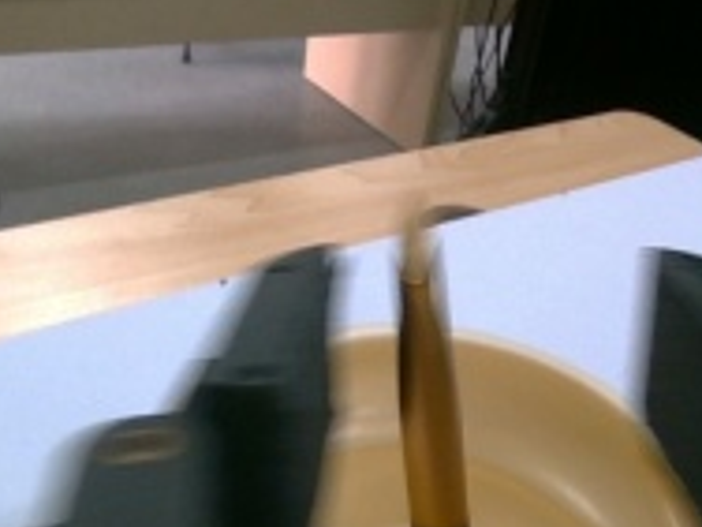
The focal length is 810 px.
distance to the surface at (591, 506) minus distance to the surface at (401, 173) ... -32.8 cm.
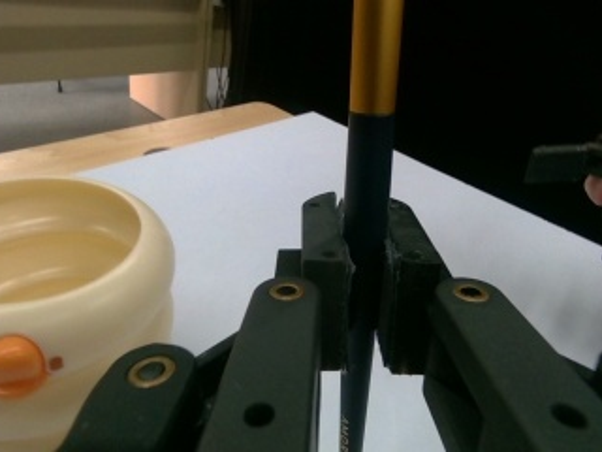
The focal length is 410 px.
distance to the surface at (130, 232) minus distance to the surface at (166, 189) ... -18.9 cm.
